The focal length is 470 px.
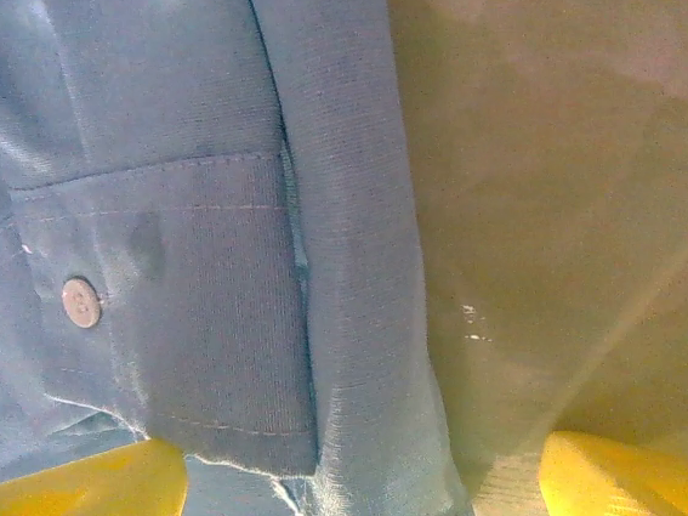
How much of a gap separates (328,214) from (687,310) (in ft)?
0.187

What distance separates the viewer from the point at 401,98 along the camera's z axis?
0.077m

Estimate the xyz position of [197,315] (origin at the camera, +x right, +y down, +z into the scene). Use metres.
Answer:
(-0.027, 0.011, 0.087)

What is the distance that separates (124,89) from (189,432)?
0.065 m

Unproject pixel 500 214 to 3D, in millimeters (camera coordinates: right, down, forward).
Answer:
(26, -7, 77)

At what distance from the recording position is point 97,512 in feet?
0.212

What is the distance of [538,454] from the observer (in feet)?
0.297

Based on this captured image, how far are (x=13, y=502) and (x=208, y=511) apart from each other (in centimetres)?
6.8

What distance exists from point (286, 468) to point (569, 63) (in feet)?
0.264

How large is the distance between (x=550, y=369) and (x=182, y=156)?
7.5 cm

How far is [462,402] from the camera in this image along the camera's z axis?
9.3cm

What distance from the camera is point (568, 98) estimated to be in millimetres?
67

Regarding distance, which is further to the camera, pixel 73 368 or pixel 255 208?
pixel 73 368

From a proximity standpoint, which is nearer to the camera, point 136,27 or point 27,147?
point 136,27

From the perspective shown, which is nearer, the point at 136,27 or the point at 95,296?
the point at 136,27

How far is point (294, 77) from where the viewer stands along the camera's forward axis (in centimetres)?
6.8

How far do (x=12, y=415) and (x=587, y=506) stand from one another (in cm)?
14.9

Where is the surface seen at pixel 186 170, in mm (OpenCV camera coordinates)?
(-27, -15, 81)

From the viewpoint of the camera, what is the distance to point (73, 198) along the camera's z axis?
0.097m

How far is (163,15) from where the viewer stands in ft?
0.253

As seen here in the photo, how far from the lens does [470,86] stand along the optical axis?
7.2 cm
